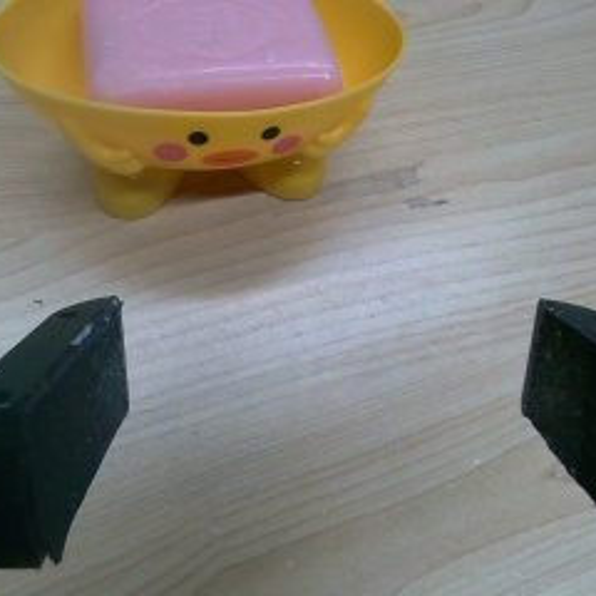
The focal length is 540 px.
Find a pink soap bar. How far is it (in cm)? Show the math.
Location: (180, 55)
Opposite edges: (85, 55), (334, 55)
Apparent size = 334 - 85 = 249 px
Physical size ≈ 7.3 cm
Distance from the camera = focal length · physical size / apparent size = 540 · 7.3 / 249 = 15.8 cm
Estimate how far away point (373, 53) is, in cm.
18.2
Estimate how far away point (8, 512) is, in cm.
6.7
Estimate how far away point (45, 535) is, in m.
0.069
